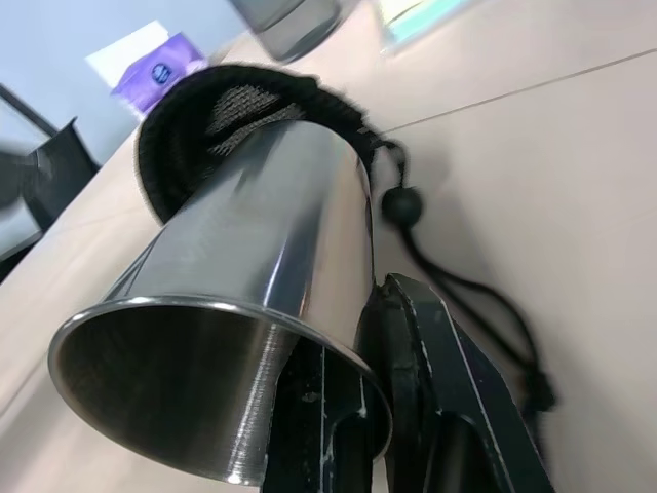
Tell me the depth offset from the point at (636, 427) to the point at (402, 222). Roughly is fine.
73 millimetres
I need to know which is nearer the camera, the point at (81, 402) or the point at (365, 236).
the point at (81, 402)
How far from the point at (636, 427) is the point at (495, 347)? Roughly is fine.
34 millimetres
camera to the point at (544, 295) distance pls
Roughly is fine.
110 millimetres
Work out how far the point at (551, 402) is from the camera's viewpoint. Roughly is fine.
92 millimetres
